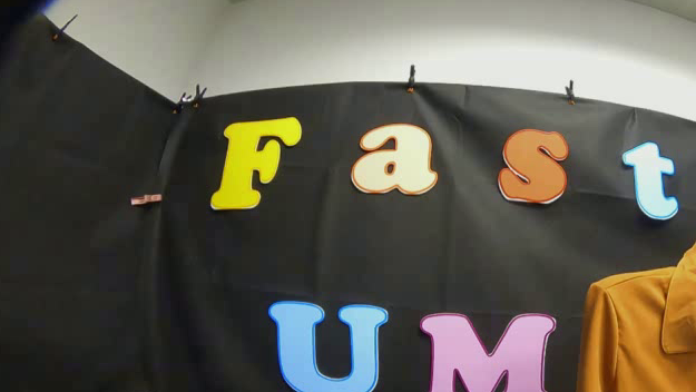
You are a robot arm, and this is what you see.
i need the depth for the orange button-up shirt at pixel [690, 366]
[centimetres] The orange button-up shirt at pixel [690, 366] sits about 24.3 centimetres away.
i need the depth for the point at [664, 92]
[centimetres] The point at [664, 92] sits about 92.7 centimetres away.
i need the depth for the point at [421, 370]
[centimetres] The point at [421, 370] sits about 81.6 centimetres away.
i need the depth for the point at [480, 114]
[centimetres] The point at [480, 114] sits about 99.2 centimetres away.
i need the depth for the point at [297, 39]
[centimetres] The point at [297, 39] sits about 128.7 centimetres away.
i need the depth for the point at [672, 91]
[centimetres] The point at [672, 91] sits about 92.2 centimetres away.
